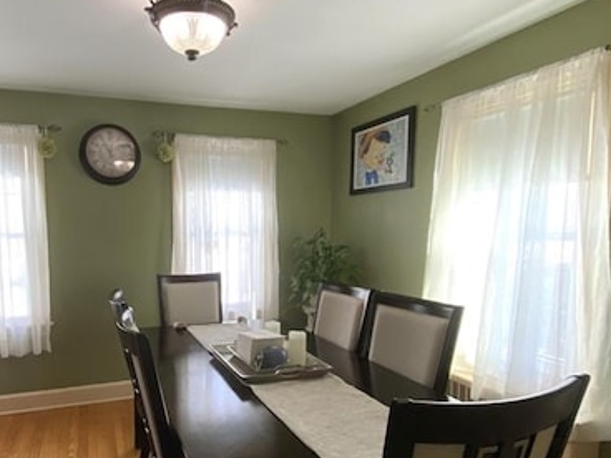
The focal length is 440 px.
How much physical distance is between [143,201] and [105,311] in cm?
91

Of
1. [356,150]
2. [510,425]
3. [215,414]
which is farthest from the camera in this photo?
[356,150]

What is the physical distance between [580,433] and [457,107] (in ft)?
5.88

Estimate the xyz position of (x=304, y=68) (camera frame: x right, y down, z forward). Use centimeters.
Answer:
(-5, -101, 298)

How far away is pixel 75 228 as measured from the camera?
3.07 metres

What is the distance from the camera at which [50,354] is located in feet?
9.70

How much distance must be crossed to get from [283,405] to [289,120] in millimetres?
2946

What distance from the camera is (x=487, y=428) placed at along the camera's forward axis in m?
0.87

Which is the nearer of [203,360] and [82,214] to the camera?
[203,360]

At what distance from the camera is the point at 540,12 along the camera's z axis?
2.44 metres

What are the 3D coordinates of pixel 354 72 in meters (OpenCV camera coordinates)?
(0.27, -1.01, 3.13)

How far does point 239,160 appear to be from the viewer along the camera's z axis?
3.61m

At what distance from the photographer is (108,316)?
125 inches

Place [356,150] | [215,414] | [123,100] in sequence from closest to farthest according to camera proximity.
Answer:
[215,414]
[123,100]
[356,150]

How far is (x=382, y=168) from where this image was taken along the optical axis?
3537 mm

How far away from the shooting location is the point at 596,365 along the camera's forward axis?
2.10 metres

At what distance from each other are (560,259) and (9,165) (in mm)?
3282

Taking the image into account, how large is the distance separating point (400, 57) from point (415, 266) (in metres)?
1.34

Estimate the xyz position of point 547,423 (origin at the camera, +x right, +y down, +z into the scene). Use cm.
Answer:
(47, 40, 96)

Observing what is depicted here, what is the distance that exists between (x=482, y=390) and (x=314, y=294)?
1.50 m

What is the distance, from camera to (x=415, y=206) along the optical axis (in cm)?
326

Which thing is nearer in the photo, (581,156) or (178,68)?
(581,156)

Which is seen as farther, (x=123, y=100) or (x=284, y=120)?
(x=284, y=120)
